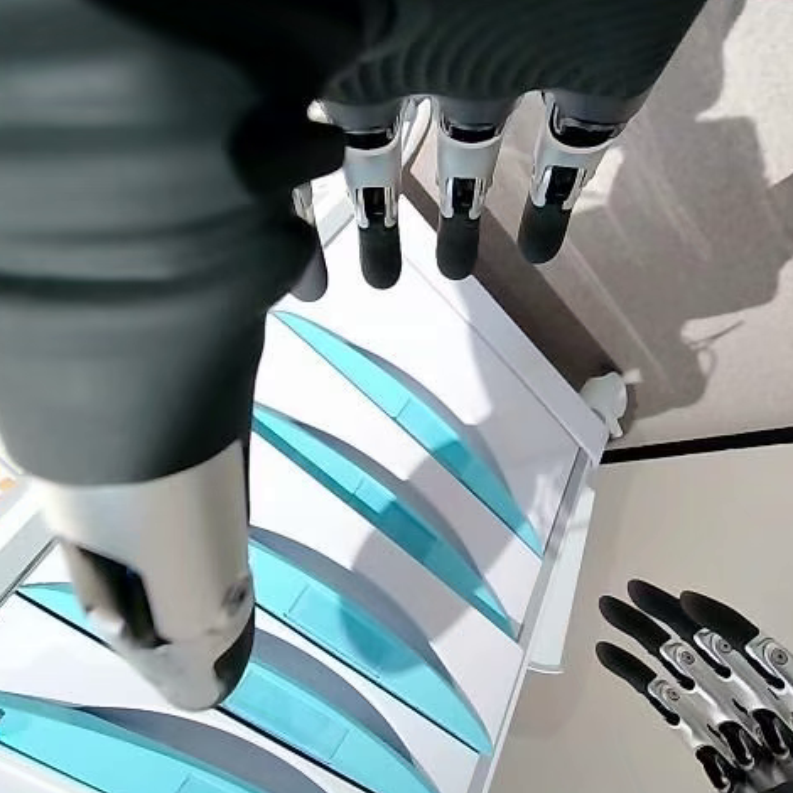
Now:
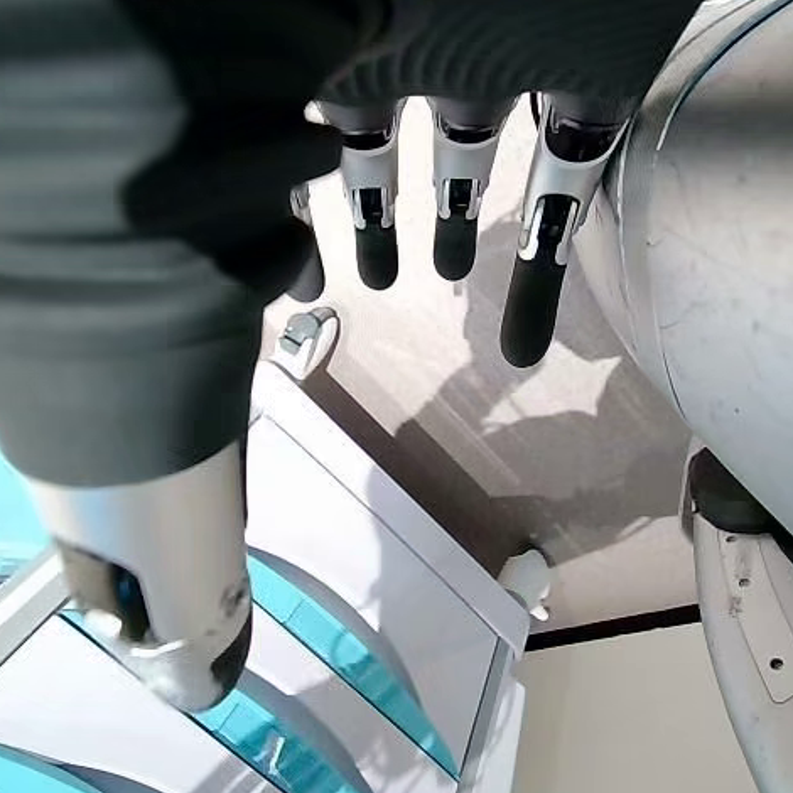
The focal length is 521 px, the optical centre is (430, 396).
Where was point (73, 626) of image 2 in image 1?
hidden
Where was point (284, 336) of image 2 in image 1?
hidden
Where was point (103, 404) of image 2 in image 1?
on the gripper
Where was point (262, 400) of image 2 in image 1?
hidden
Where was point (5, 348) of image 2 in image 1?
on the gripper
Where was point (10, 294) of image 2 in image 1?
on the gripper
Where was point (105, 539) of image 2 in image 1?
on the gripper
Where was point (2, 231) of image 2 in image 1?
on the gripper
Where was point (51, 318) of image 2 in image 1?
on the gripper
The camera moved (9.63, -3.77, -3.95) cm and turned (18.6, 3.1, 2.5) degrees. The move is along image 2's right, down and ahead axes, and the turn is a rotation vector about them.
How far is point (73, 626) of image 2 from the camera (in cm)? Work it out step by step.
Match in image 1: hidden, so can't triangulate
Depth by eye ~ 47.6 cm
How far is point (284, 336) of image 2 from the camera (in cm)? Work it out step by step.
Match in image 1: hidden, so can't triangulate
Depth by eye ~ 77.0 cm
